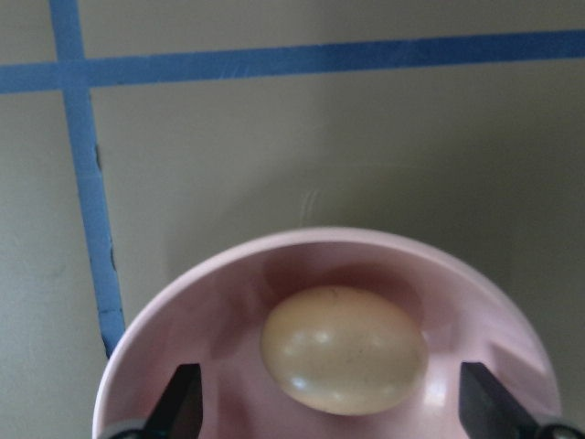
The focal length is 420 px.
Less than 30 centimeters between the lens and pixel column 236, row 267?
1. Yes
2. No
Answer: 1. Yes
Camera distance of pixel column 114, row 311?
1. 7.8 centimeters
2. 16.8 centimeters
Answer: 2. 16.8 centimeters
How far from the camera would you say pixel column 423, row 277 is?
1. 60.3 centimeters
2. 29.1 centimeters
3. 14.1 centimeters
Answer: 3. 14.1 centimeters
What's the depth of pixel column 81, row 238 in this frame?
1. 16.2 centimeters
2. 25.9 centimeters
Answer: 1. 16.2 centimeters
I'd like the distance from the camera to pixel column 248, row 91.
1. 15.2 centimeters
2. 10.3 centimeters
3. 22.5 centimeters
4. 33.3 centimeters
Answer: 1. 15.2 centimeters
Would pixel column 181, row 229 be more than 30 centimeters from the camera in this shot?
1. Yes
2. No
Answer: 2. No
